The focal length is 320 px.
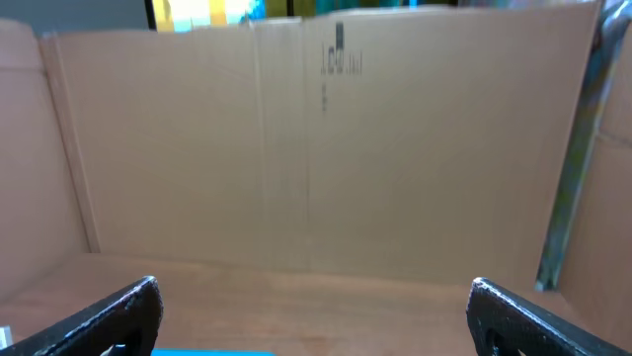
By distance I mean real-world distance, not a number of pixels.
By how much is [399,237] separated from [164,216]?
78.7 cm

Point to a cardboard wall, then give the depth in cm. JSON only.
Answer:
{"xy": [316, 148], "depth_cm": 92.7}

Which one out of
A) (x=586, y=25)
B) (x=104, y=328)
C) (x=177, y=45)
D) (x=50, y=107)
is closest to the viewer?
(x=104, y=328)

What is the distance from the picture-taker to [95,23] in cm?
157.2

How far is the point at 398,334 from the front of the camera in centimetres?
78.7

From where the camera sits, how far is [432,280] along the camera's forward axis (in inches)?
38.48

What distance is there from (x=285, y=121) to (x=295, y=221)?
31.2 cm

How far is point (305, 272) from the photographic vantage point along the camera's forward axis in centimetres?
105.2

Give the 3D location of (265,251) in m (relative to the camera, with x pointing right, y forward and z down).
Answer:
(-0.159, 1.063, 0.249)

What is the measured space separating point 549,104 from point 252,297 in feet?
3.059

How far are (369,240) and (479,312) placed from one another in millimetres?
912

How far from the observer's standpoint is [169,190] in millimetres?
1070

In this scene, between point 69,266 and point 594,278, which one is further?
point 69,266

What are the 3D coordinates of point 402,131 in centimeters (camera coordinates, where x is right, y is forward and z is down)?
(24.0, 86.2, -12.2)

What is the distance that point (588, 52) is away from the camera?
71.9 cm

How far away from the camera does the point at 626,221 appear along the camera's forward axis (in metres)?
0.679

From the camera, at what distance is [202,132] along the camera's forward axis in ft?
3.226

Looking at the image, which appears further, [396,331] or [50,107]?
[50,107]
